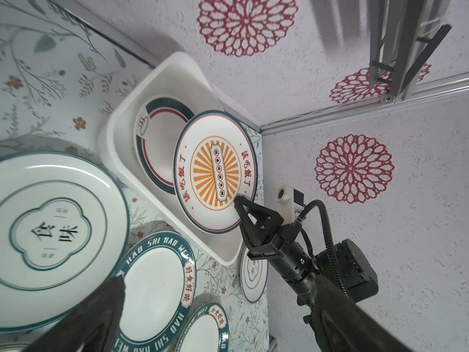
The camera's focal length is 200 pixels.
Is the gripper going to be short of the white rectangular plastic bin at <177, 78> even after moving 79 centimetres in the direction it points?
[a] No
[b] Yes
[a]
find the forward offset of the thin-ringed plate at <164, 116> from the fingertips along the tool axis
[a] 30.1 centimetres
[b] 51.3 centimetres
[a]
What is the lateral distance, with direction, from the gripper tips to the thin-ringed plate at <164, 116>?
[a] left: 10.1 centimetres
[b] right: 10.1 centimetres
[a]
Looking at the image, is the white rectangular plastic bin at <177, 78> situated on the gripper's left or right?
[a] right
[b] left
[b]
